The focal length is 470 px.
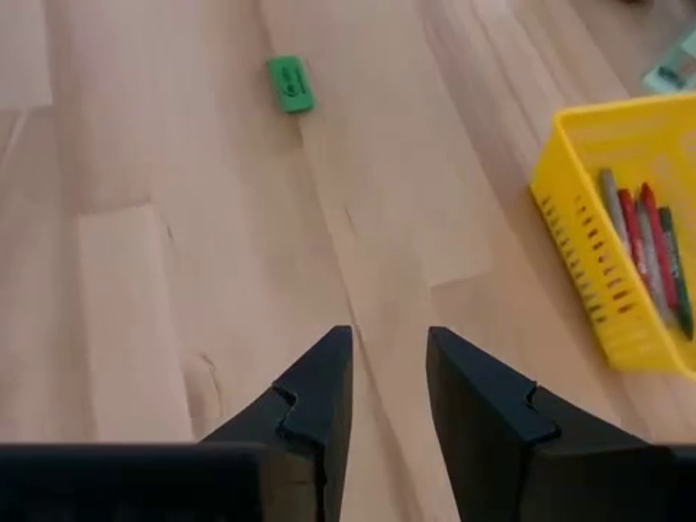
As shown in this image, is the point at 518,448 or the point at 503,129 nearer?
the point at 518,448

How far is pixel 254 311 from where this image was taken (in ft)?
0.81

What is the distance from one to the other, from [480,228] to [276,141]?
0.14 m

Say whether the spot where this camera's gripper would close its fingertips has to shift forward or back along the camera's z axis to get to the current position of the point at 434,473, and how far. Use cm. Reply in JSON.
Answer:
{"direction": "forward", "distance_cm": 12.0}

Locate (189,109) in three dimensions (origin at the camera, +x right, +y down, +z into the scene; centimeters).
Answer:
(-9.8, -9.3, 29.1)

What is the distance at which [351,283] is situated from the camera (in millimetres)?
261

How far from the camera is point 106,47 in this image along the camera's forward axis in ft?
0.99

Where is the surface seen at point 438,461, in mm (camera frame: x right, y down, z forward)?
(45, 99, 231)

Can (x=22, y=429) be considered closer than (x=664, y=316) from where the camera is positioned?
Yes

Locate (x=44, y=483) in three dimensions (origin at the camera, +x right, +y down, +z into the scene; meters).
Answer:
(-0.023, 0.017, 0.035)

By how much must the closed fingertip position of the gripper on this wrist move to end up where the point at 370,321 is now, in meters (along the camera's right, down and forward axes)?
(0.001, 0.013, 0.146)

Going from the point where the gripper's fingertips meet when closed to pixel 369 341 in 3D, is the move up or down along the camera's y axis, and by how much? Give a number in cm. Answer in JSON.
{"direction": "down", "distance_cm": 2.3}

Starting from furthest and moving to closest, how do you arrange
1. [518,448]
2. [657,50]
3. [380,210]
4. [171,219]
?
[657,50]
[380,210]
[171,219]
[518,448]

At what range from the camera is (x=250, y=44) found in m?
0.32

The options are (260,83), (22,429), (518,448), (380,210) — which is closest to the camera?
(518,448)

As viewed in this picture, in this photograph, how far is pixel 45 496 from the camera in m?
0.04

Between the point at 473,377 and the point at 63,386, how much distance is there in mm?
213

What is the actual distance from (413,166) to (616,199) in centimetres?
13.4

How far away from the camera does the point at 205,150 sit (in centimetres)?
28.2

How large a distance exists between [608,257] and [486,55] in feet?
0.61

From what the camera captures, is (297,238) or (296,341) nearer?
(296,341)

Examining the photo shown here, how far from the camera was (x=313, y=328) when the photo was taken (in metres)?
0.25

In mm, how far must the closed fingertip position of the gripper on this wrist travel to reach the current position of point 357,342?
142

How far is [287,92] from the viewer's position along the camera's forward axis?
0.979ft

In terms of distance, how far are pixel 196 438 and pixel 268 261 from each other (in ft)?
0.31

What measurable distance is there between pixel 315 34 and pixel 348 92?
0.06 meters

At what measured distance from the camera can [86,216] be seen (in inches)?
10.03
